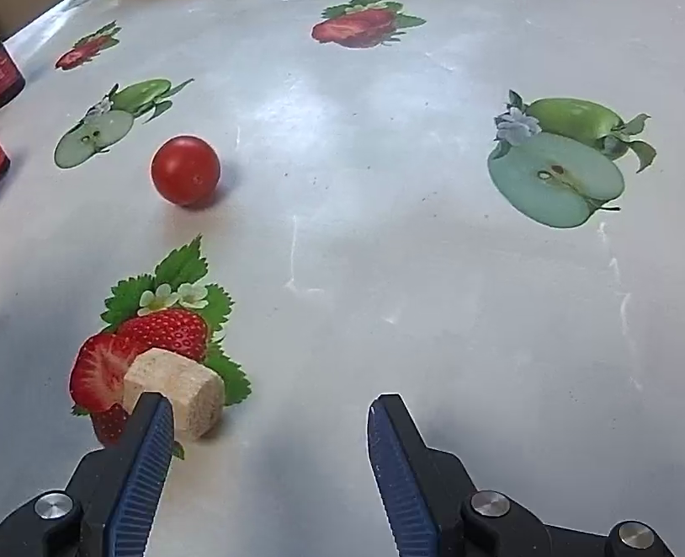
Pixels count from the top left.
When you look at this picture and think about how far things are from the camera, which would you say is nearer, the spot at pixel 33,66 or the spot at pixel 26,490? spot at pixel 26,490
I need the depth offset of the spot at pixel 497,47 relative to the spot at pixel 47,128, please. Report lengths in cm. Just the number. -4.6
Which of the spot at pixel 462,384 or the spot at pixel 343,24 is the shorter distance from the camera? spot at pixel 462,384
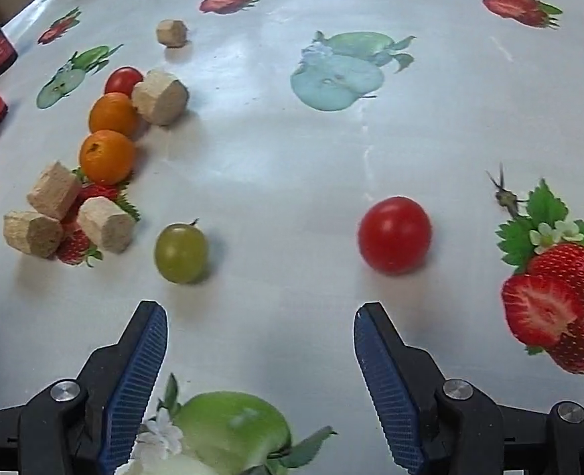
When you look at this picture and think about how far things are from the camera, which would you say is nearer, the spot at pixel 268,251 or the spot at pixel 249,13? spot at pixel 268,251
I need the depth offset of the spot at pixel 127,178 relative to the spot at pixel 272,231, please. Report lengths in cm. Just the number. 4.0
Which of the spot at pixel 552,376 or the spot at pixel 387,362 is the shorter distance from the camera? spot at pixel 387,362
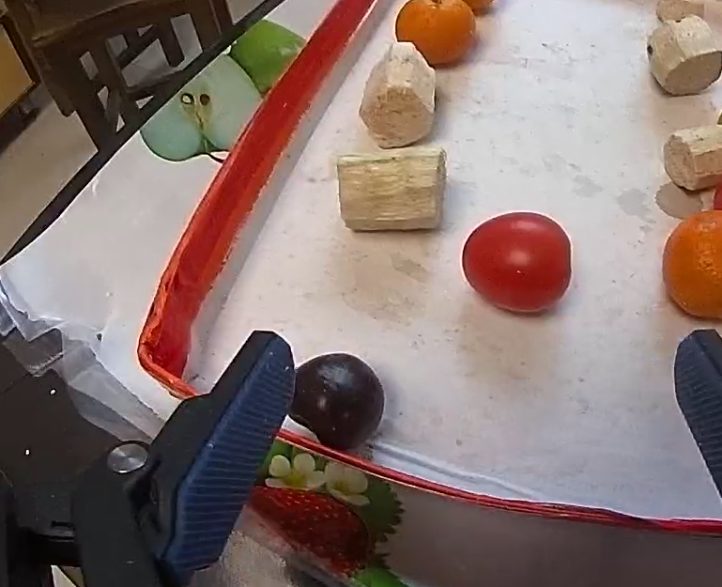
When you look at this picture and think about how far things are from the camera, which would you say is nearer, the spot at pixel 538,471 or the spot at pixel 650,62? spot at pixel 538,471
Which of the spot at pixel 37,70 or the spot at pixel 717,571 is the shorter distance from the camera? spot at pixel 717,571
